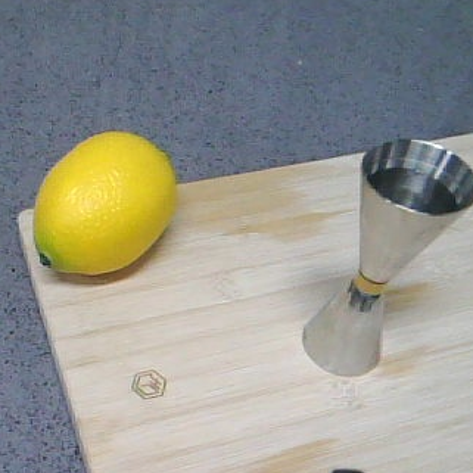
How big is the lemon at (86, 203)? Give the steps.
Physical size ≈ 7.3 cm
Opposite edges: (36, 203), (176, 203)
Size in the image = 176 − 36 = 140 px
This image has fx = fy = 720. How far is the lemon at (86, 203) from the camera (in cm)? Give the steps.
Distance from the camera = focal length × physical size / size in the image = 720 × 7.3 / 140 = 37.5 cm
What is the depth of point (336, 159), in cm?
47.9
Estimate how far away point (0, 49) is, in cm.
56.6
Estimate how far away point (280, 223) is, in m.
0.438
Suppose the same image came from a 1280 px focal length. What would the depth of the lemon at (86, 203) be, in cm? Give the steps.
Distance from the camera = focal length × physical size / size in the image = 1280 × 7.3 / 140 = 66.7 cm
